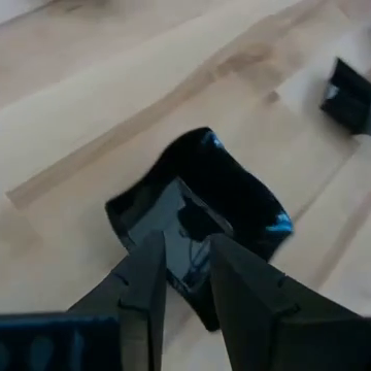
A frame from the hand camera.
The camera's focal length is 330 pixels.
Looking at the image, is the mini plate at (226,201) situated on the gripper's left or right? right
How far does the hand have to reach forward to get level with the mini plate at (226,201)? 0.099 meters
